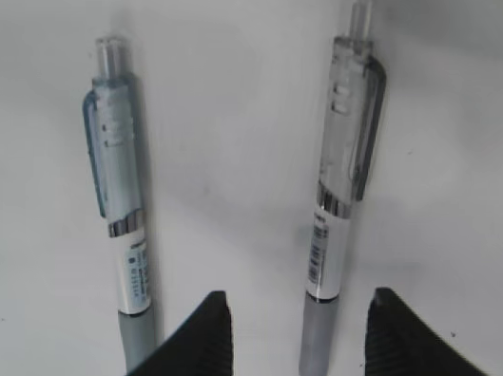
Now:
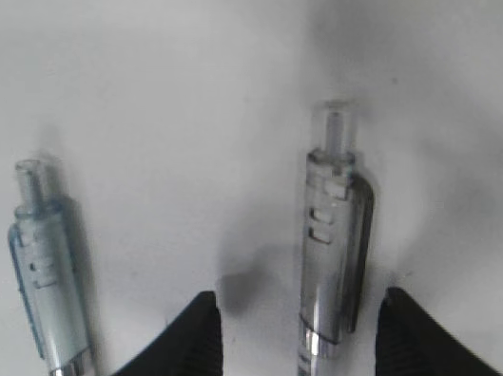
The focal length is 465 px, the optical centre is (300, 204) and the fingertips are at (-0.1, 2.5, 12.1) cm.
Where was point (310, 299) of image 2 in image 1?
[328, 165]
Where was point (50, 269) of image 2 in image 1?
[118, 131]
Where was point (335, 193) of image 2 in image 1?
[354, 70]
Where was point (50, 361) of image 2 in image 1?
[110, 214]
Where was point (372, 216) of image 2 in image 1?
[383, 98]
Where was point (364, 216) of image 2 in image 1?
[377, 95]
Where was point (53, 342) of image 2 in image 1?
[114, 197]
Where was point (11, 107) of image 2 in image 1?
out of view
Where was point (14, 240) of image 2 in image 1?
[89, 106]
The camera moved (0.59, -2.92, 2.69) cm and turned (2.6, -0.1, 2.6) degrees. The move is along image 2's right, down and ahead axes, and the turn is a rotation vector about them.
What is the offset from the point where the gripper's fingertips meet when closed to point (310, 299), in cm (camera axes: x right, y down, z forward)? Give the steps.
In image 1: (328, 165)
Lens distortion: small
Corrected for the turn = (328, 165) rotated by (-2.6, 0.1, -2.6) degrees = (327, 185)
Shift in y = 185 - 299 = -114 px
Pixels from centre = 185 - 204 = -19 px
Depth = (focal length · move down - pixels from centre · move ahead) / shift = (465 · (-2.92) - (-19) · 2.69) / (-114) = (-1357.8 - (-51.11)) / (-114) = -1306.69 / (-114) = 11.5 cm
Right of the camera = (x - centre x) · depth / focal length = (310 - 300) · 11.5 / 465 = 0.2 cm
Down from the camera = (y - centre y) · depth / focal length = (299 - 204) · 11.5 / 465 = 2.3 cm
From the fingertips = (right, down, depth) - fingertips = (0.2, 2.3, 11.5) - (-0.1, 2.5, 12.1) = (0.3, -0.2, -0.6) cm
Would closing now pinch that exact spot? yes
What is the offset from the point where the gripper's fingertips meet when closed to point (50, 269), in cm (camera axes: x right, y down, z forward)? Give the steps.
In image 1: (118, 131)
Lens distortion: small
Corrected for the turn = (118, 131) rotated by (-2.6, 0.1, -2.6) degrees = (117, 161)
Shift in y = 161 - 269 = -108 px
Pixels from centre = 161 - 204 = -43 px
Depth = (focal length · move down - pixels from centre · move ahead) / shift = (465 · (-2.92) - (-43) · 2.69) / (-108) = (-1357.8 - (-115.67)) / (-108) = -1242.13 / (-108) = 11.5 cm
Right of the camera = (x - centre x) · depth / focal length = (50 - 300) · 11.5 / 465 = -6.2 cm
Down from the camera = (y - centre y) · depth / focal length = (269 - 204) · 11.5 / 465 = 1.6 cm
From the fingertips = (right, down, depth) - fingertips = (-6.2, 1.6, 11.5) - (-0.1, 2.5, 12.1) = (-6.1, -0.9, -0.6) cm
Would closing now pinch that exact spot? no
